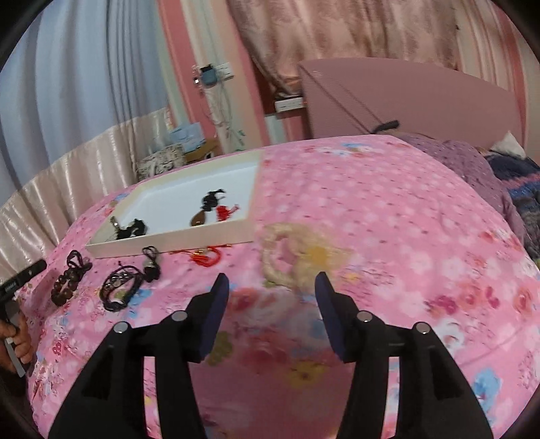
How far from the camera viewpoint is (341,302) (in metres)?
0.086

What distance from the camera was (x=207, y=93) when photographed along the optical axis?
96.3cm

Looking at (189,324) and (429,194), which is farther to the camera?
(429,194)

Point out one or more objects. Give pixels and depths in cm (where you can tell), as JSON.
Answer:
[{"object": "bead bracelet", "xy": [66, 282]}, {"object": "red knot charm", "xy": [206, 258], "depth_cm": 22.9}, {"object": "pink headboard", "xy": [405, 101], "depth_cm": 78.9}, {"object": "tray", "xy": [168, 241], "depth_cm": 24.1}]

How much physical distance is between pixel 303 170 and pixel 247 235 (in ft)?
0.561

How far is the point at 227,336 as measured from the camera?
0.144 metres

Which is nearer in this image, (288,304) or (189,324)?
(189,324)

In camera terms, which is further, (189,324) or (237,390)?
(237,390)

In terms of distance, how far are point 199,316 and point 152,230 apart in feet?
0.948

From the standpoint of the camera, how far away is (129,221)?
36.8 centimetres

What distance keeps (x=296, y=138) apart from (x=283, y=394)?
46.00 inches

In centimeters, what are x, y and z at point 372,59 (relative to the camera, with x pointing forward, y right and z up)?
(73.1, 52.3, 84.0)

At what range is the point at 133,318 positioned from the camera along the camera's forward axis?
6.67 inches

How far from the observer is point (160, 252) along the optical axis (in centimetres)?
25.5

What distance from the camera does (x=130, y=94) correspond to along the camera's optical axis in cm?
65.3

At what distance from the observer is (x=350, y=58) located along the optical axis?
2.461 feet

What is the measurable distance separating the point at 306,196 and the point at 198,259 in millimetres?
159

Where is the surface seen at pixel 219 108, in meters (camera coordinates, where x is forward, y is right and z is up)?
(1.020, -0.287, 0.638)
